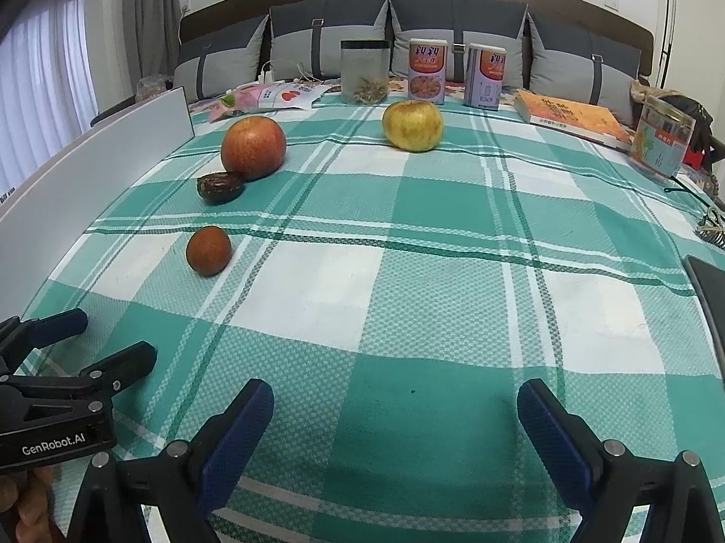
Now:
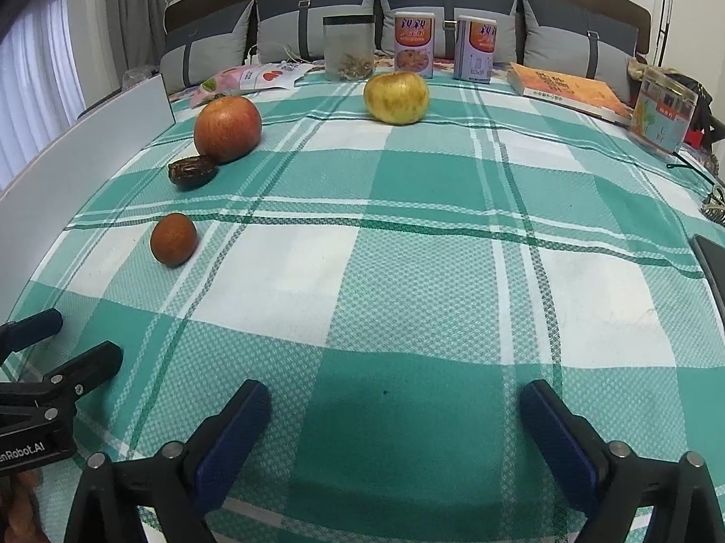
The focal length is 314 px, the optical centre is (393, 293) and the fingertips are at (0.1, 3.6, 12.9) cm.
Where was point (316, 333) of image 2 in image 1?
[349, 340]
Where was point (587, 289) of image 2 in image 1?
[585, 305]
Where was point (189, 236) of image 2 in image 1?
[225, 248]
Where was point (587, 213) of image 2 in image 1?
[586, 238]
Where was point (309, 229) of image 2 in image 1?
[338, 248]
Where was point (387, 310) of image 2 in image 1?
[412, 322]
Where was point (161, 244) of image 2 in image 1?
[197, 254]
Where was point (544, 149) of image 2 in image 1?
[549, 178]
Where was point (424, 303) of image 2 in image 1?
[444, 317]
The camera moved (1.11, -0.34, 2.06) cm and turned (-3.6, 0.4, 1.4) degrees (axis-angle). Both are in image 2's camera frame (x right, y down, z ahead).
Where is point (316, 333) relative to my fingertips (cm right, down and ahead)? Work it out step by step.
Match in image 1: (349, 340)
Lens distortion: small
With the camera's turn undone = (349, 340) rotated by (3.6, -0.4, -1.4) degrees = (348, 321)
Parallax in x = 348 − 316 = 32 px
Pixels from centre = 348 − 393 = -45 px
Depth = (focal length × move right − pixels from centre × move ahead) ÷ parallax = (314 × 1.11 − (-45) × 2.06) ÷ 32 = (348.54 − (-92.7)) ÷ 32 = 441.24 ÷ 32 = 13.8 cm
Right of the camera = (x − centre x) × depth ÷ focal length = (316 − 393) × 13.8 ÷ 314 = -3.4 cm
Down from the camera = (y − centre y) × depth ÷ focal length = (333 − 293) × 13.8 ÷ 314 = 1.8 cm
From the fingertips = (right, down, depth) − fingertips = (-3.4, 1.8, 13.8) − (0.1, 3.6, 12.9) = (-3.5, -1.8, 0.9) cm
Between the fingers? maybe
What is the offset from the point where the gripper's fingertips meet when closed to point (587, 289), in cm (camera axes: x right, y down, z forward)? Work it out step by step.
Match in image 1: (585, 305)
Lens distortion: too large to triangulate
Depth by eye ≈ 14.5 cm
Right of the camera ≈ 10.4 cm
Down from the camera ≈ -0.2 cm
From the fingertips = (right, down, depth) − fingertips = (10.4, -0.2, 14.5) − (0.1, 3.6, 12.9) = (10.3, -3.8, 1.6) cm
Between the fingers? no
